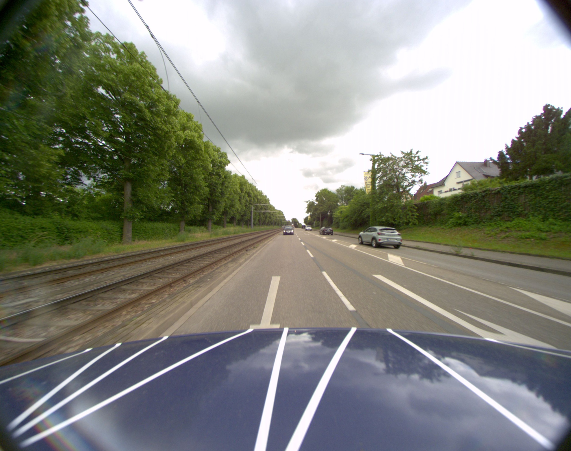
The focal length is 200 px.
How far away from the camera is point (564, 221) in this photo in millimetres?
11215

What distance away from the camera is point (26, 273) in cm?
713

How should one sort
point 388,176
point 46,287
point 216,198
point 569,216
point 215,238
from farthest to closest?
point 216,198 > point 215,238 > point 388,176 > point 569,216 > point 46,287

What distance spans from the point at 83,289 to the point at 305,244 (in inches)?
557

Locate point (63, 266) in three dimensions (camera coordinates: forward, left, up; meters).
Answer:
(8.23, 9.13, -1.59)

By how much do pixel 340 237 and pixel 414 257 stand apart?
61.2 feet

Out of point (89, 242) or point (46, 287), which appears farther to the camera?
point (89, 242)

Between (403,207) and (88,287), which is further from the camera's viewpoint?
(403,207)

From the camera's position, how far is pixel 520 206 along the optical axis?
13300mm

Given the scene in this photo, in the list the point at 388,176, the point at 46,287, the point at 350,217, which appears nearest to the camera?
the point at 46,287

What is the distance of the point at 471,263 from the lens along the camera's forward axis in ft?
30.1

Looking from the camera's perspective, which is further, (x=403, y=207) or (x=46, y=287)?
(x=403, y=207)

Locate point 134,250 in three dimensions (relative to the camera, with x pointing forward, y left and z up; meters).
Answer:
(12.60, 9.57, -1.44)

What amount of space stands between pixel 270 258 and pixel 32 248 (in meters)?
9.75

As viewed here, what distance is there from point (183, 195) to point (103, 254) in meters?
13.7

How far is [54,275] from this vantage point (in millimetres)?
7130

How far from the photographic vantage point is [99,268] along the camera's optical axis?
28.5ft

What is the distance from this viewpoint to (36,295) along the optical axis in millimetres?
5313

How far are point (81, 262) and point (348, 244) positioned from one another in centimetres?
1643

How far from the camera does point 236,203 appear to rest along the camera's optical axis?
40.0 meters

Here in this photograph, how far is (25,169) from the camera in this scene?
950cm

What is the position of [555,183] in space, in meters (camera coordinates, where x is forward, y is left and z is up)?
(11.59, -15.53, 2.56)

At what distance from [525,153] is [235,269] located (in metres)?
27.3
